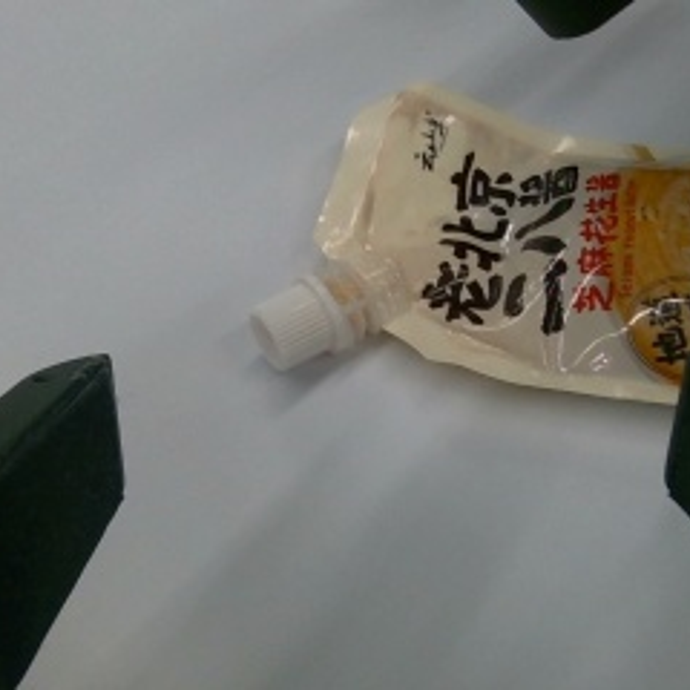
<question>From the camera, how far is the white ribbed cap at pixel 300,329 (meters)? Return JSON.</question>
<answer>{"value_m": 0.146}</answer>
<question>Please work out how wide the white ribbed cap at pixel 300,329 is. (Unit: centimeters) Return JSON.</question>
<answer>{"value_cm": 2.1}</answer>
